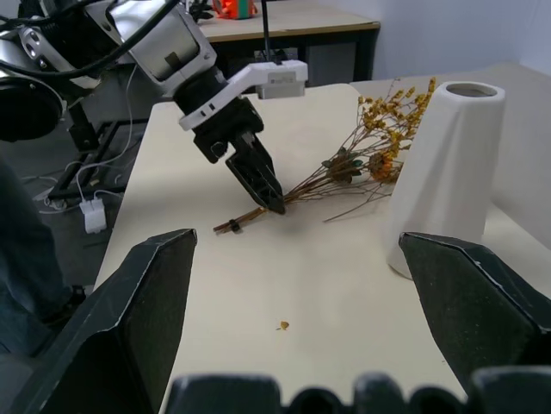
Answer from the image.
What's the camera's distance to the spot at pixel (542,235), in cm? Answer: 32.9 cm
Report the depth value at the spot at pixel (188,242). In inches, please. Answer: 3.8 in
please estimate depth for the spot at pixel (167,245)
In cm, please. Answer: 8.1 cm
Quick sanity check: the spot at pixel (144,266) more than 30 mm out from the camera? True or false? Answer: true
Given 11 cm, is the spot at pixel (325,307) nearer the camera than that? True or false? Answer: false
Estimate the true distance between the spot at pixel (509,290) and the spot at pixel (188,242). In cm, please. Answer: 7.6 cm
